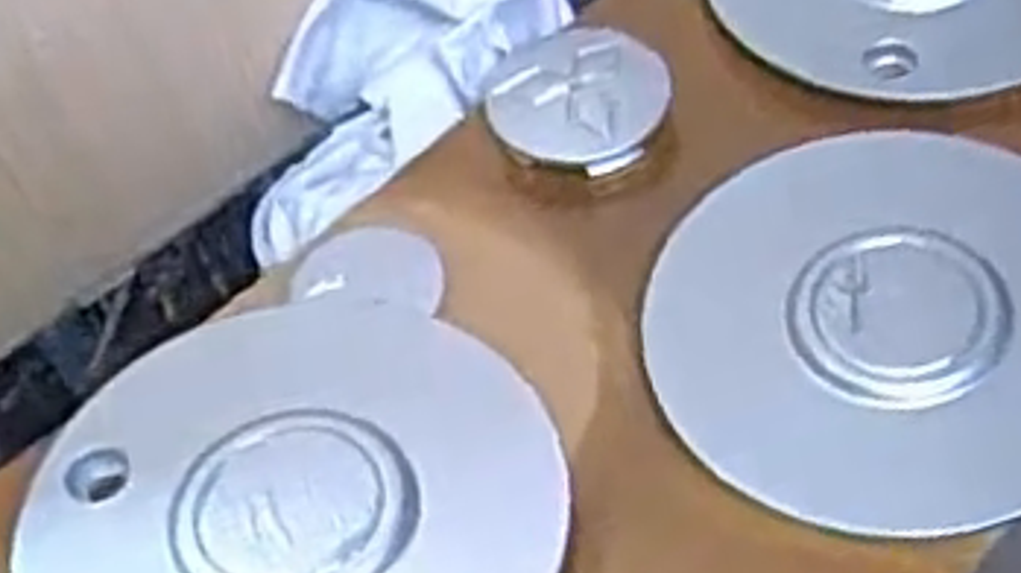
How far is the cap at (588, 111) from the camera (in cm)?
52.5
